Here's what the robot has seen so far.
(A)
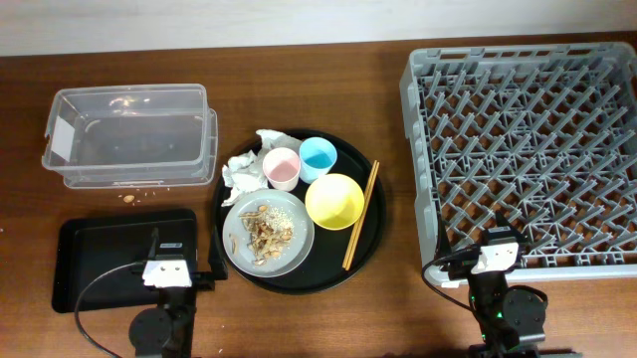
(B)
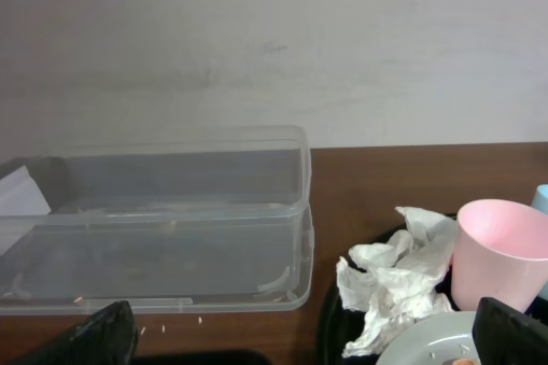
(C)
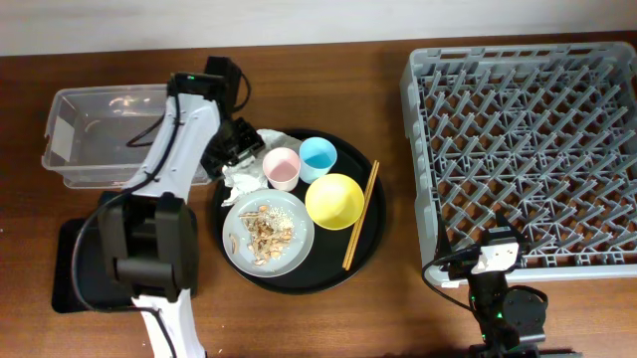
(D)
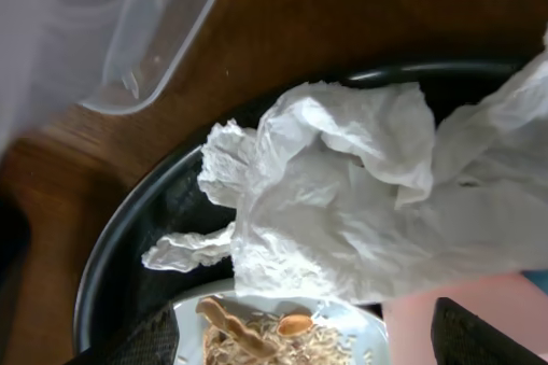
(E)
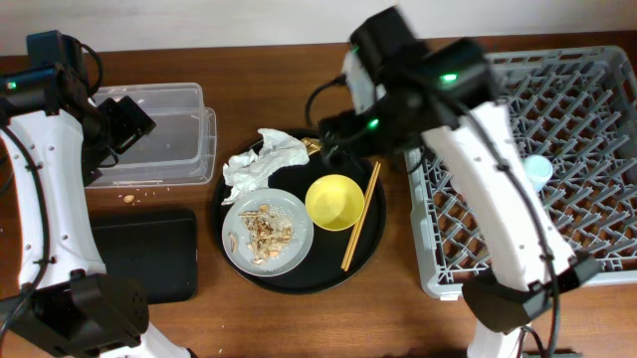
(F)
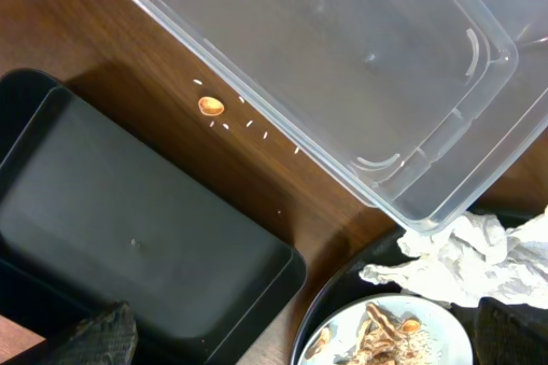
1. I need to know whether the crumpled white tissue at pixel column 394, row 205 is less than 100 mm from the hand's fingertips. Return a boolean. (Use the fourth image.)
true
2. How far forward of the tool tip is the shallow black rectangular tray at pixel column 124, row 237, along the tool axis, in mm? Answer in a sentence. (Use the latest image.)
Along where the gripper points, the separation between its tips and the shallow black rectangular tray at pixel column 124, row 237 is 196 mm.
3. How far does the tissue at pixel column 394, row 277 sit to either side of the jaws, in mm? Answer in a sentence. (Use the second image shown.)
Relative to the jaws, the side-to-side position of the tissue at pixel column 394, row 277 is 71 mm to the right.
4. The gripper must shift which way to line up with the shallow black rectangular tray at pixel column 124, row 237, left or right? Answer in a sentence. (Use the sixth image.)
Aligning the TCP with the shallow black rectangular tray at pixel column 124, row 237 requires a shift to the left.
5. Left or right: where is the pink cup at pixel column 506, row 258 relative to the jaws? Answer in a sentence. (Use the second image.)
To bring the tool in line with the pink cup at pixel column 506, row 258, nudge it right.
